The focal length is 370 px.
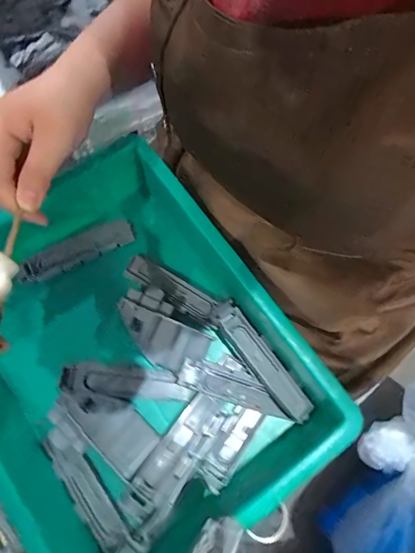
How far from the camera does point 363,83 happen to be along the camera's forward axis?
0.178 meters

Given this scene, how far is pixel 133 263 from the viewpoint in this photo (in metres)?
0.400

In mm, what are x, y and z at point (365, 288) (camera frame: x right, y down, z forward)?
(151, 11, 348)

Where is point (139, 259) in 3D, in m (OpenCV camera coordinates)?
(-0.075, -0.019, 0.403)

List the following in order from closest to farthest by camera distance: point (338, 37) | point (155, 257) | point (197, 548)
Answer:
point (338, 37), point (197, 548), point (155, 257)

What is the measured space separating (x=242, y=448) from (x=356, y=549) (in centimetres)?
40.3

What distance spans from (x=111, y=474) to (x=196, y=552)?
12.3 centimetres

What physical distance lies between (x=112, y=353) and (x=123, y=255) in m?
0.107

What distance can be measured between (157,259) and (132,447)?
0.193 metres

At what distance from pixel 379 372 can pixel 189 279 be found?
0.767ft

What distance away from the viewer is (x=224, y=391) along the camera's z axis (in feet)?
1.182

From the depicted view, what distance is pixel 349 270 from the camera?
352 mm

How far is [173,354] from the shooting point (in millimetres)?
355

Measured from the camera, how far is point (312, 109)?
203 millimetres

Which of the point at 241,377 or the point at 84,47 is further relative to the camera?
the point at 241,377

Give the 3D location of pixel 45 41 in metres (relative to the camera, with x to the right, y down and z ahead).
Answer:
(-0.392, -0.570, 0.884)

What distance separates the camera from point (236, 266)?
13.09 inches

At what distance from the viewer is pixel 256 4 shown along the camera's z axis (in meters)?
0.187

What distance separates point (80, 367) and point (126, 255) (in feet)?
0.419

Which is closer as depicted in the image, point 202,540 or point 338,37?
point 338,37

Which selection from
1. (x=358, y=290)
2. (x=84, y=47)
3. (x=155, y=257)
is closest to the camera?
(x=84, y=47)

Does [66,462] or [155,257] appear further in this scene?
[155,257]

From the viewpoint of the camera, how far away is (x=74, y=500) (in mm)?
336
